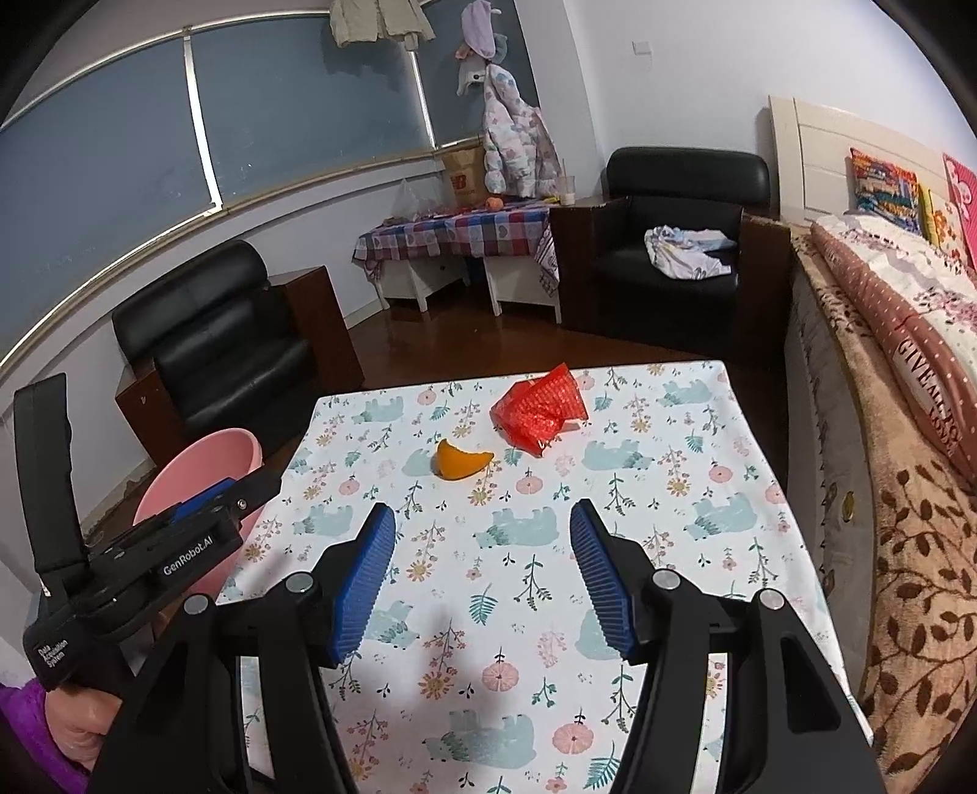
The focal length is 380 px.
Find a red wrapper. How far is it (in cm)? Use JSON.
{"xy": [530, 411], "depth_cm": 35.0}
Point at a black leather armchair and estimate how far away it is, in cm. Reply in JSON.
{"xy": [221, 346], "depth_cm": 130.0}
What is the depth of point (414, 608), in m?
0.244
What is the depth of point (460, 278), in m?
2.280
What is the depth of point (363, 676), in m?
0.200
